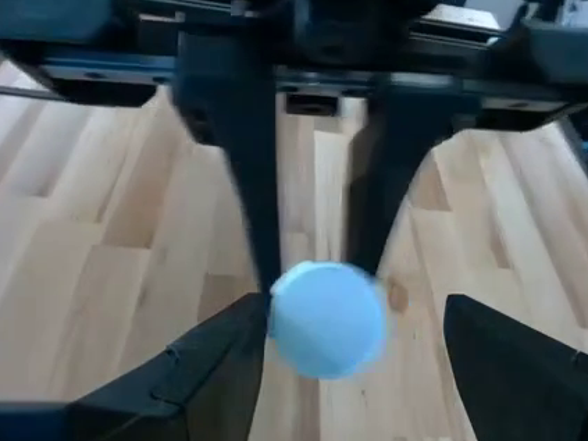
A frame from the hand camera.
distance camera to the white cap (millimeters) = 101
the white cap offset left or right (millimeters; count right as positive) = -9
